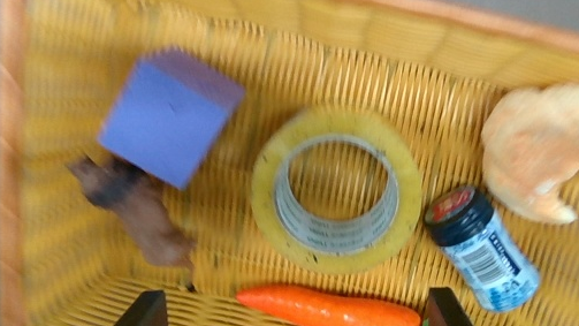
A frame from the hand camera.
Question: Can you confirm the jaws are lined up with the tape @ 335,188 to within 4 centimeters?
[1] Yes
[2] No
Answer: [1] Yes

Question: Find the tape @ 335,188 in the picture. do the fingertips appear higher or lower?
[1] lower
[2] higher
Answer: [1] lower

